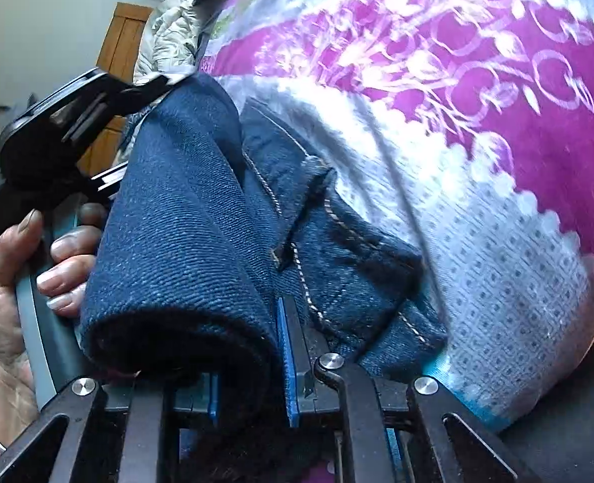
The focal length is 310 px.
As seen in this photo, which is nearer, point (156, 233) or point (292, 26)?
point (156, 233)

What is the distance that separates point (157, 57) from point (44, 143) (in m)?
1.45

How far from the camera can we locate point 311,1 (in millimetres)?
198

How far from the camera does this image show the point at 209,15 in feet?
3.41

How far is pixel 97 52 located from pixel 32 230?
1.99 metres

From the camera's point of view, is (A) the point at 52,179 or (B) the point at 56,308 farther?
(A) the point at 52,179

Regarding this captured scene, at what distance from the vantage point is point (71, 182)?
6.08 inches

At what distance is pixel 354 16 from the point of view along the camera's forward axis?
0.15 m

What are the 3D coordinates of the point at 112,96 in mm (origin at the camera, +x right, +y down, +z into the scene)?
(-121, -96, 158)

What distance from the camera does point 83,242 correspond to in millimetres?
136

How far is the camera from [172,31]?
1.13 metres

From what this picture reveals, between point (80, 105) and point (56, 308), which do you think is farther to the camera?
point (80, 105)

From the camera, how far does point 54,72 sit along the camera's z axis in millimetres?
1239

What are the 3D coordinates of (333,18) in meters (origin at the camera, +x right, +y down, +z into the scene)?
(0.031, -0.153, 0.169)

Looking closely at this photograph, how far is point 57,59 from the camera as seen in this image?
1.21 m

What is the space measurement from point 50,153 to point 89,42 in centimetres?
197.6
